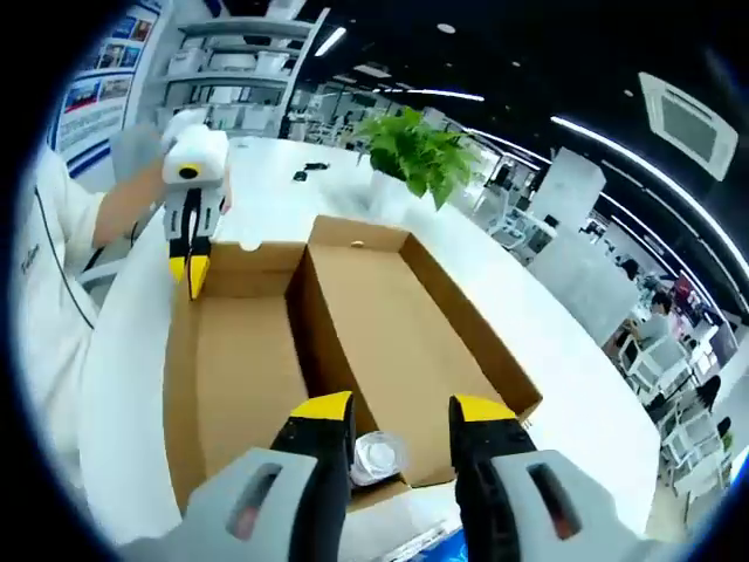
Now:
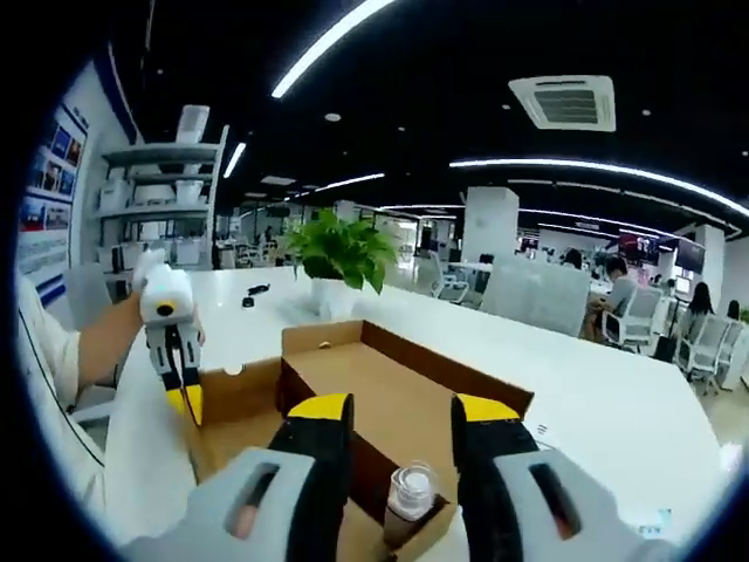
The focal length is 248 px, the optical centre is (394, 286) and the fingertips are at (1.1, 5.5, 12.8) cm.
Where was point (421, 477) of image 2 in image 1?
[387, 451]
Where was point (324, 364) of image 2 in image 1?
[349, 266]
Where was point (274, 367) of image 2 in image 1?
[295, 252]
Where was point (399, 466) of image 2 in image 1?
[376, 426]
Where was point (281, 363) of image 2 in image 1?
[304, 250]
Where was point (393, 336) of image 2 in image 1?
[432, 261]
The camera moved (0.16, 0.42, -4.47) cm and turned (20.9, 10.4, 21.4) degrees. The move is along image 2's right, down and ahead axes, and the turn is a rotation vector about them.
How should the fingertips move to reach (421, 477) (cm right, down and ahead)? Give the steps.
In image 1: (387, 451)
Lens distortion: too large to triangulate
Depth ≈ 14.9 cm
Right of the camera ≈ 2.1 cm
Down from the camera ≈ 14.8 cm
Offset = (right, down, depth) - fingertips = (2.1, 14.8, 14.9) - (1.1, 5.5, 12.8) = (1.0, 9.3, 2.1) cm
Would the fingertips close on that exact spot? no
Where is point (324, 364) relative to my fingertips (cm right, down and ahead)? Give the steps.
In image 1: (349, 266)
Lens distortion: too large to triangulate
Depth ≈ 32.0 cm
Right of the camera ≈ -9.6 cm
Down from the camera ≈ 10.8 cm
Offset = (right, down, depth) - fingertips = (-9.6, 10.8, 32.0) - (1.1, 5.5, 12.8) = (-10.7, 5.3, 19.2) cm
Would the fingertips close on that exact spot? no
